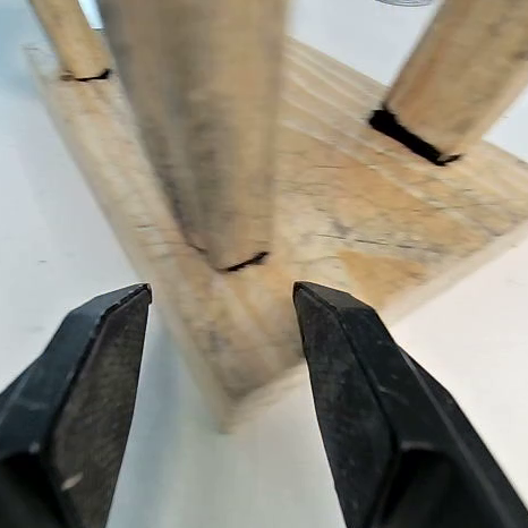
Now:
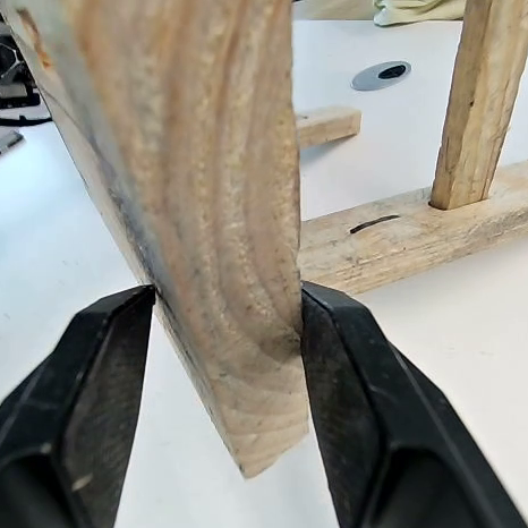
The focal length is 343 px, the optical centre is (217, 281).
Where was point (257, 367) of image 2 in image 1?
moved
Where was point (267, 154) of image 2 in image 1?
moved
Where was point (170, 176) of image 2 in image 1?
moved
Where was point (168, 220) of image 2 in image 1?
moved
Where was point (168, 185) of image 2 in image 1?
moved
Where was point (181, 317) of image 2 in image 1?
moved
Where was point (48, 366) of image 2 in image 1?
on the gripper
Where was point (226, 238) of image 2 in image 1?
moved
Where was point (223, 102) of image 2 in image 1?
moved
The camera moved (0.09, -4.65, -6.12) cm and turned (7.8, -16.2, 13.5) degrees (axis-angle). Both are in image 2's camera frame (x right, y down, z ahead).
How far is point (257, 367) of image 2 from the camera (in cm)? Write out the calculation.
Match in image 1: it moved, so can't triangulate
Depth by eye ≈ 9.0 cm
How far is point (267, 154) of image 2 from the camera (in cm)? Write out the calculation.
Match in image 1: it moved, so can't triangulate
Depth by eye ≈ 6.8 cm
